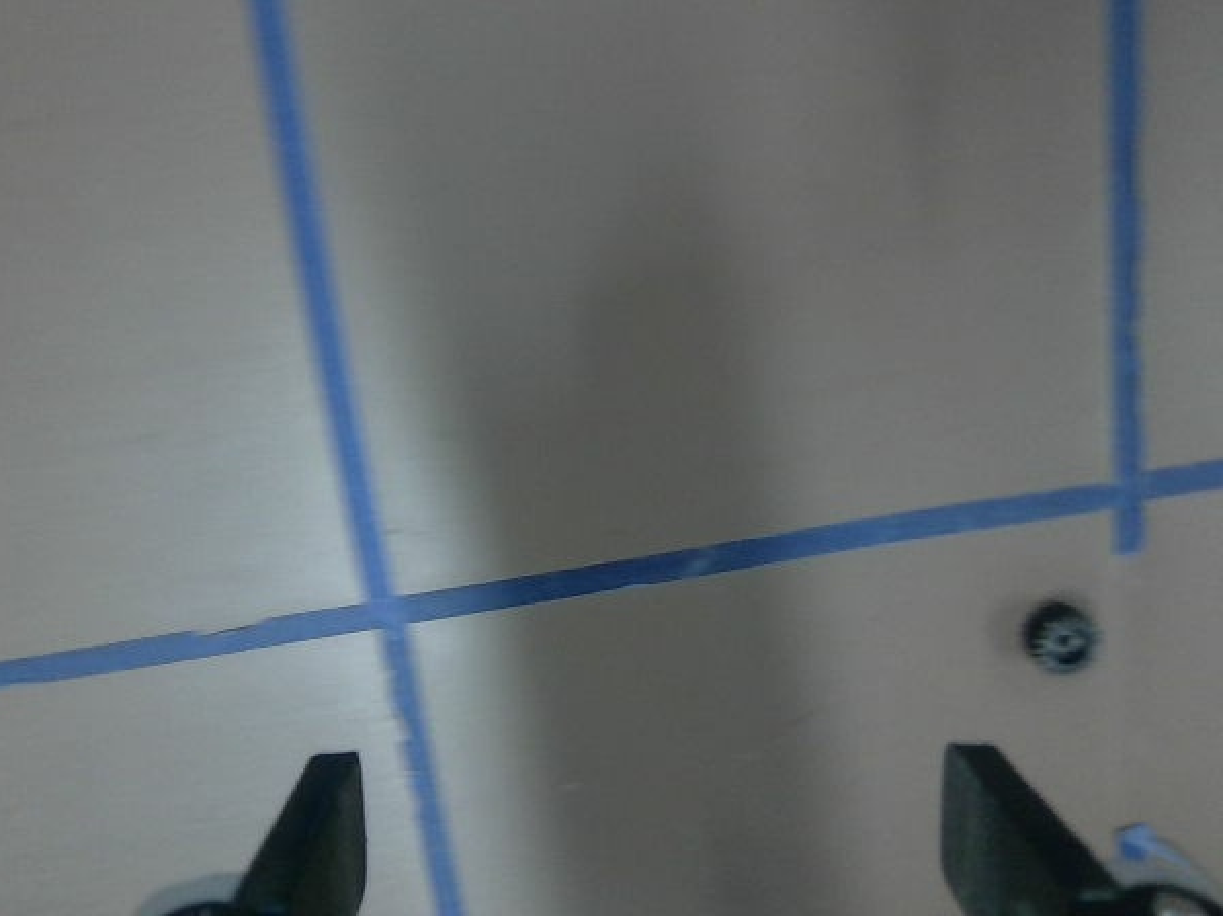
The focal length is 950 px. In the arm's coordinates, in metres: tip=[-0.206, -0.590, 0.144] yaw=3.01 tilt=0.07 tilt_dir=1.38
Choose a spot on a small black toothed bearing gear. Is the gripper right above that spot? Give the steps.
Small black toothed bearing gear: pixel (1062, 638)
Going straight down, the gripper lands at: (615, 523)
Offset right in the picture ≈ 0.146 m
Offset up in the picture ≈ -0.043 m
Picture right, in the arm's axes = (cos(yaw), sin(yaw)) = (cos(3.01), sin(3.01)) = (-0.991, 0.131)
Picture up, in the arm's axes = (-sin(yaw), cos(yaw)) = (-0.131, -0.991)
Move = offset right * picture right + offset up * picture up = 0.146 * (-0.991, 0.131) + (-0.043) * (-0.131, -0.991) = (-0.139, 0.062) m
Target = tip + move = (-0.206, -0.590) + (-0.139, 0.062) = (-0.345, -0.528) m
Distance to move = sqrt((-0.139)^2 + 0.062^2) = 0.152 m
Lined up (within 0.02 m)? 0.152 >= 0.02, so no
